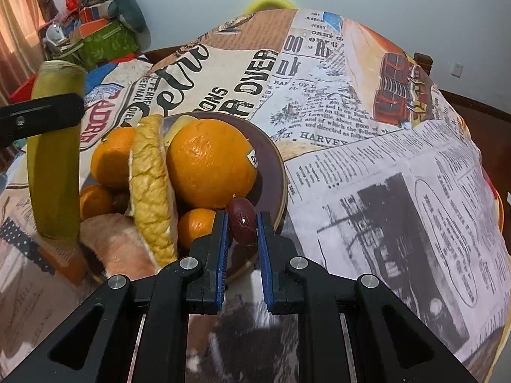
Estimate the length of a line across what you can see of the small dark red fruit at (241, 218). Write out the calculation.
Actual span ≈ 2.6 cm
Opposite edges: (237, 197), (248, 245)
Span in pixels = √((248 - 237)² + (245 - 197)²) = 49 px
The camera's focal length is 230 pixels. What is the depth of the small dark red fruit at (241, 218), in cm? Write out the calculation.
Depth = focal length × actual span / span in pixels = 230 × 2.6 / 49 = 12.2 cm
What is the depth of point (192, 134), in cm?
15.0
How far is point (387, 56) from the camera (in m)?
0.350
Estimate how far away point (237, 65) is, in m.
0.368
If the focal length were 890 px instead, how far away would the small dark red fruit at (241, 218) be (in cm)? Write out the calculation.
Depth = focal length × actual span / span in pixels = 890 × 2.6 / 49 = 47.2 cm
